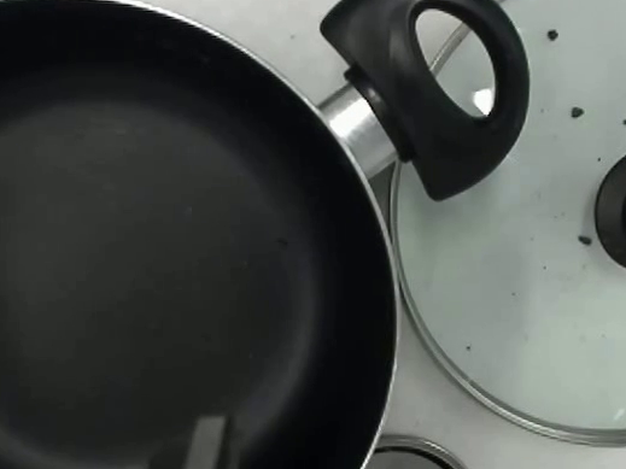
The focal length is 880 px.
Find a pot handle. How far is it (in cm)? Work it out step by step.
Pixel: (455, 145)
Opposite edges: (331, 11), (518, 134)
Apparent span = sqrt((518 - 331)**2 + (134 - 11)**2) = 224 px
True span ~ 8.3 cm
Distance = focal length * true span / apparent span = 880 * 8.3 / 224 = 32.6 cm
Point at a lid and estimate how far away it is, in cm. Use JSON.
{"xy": [604, 302], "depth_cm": 46.4}
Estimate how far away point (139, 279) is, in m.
0.441
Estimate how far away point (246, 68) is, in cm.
33.2
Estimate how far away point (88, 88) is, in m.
0.411
